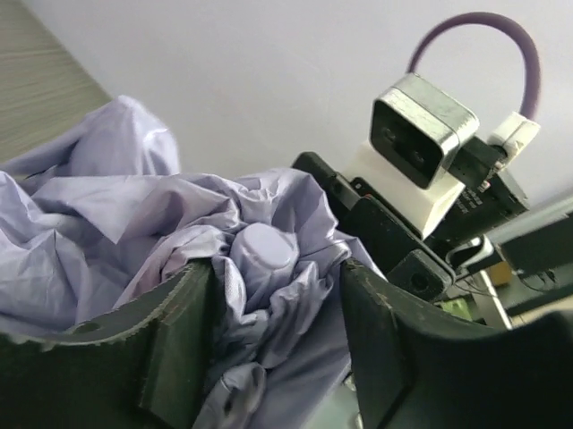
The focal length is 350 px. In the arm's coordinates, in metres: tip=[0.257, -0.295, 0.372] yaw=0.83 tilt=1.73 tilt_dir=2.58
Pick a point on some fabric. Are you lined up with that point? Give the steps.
Fabric: pixel (104, 221)
Where the gripper would land if lowered straight down: (279, 259)
Gap right in the image ≈ -0.056 m
Gap up in the image ≈ 0.024 m
Image right, in the arm's axes = (cos(yaw), sin(yaw)) = (cos(0.83), sin(0.83)) = (0.675, 0.738)
Image up, in the arm's axes = (-sin(yaw), cos(yaw)) = (-0.738, 0.675)
Move = gap right × image right + gap up × image up = -0.056 × (0.675, 0.738) + 0.024 × (-0.738, 0.675) = (-0.056, -0.025) m
Goal = tip + move = (0.257, -0.295) + (-0.056, -0.025) = (0.201, -0.320) m
Distance to move = √((-0.056)² + (-0.025)²) = 0.061 m
Lined up (within 0.02 m)? 0.061 ≥ 0.02, so no
